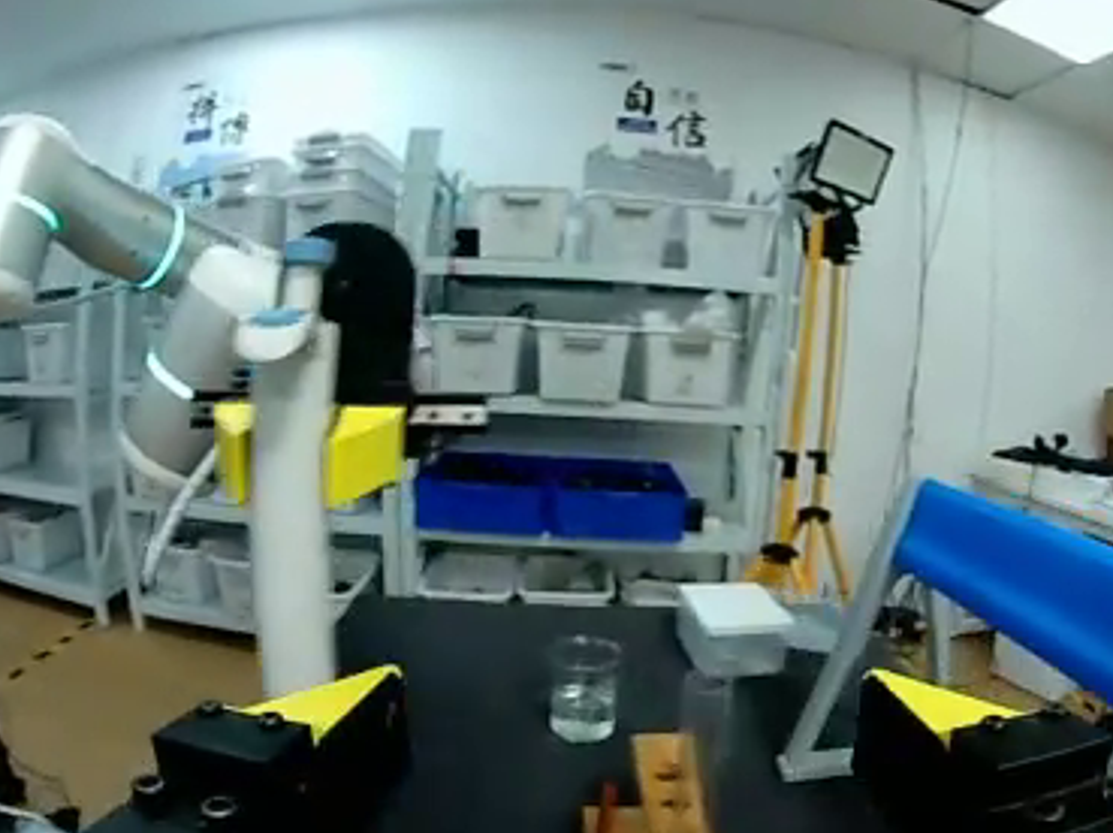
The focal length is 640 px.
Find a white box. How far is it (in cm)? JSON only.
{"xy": [580, 354], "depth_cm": 183.2}
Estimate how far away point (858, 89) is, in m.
2.399
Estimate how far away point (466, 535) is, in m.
1.929
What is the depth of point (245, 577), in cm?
188.3
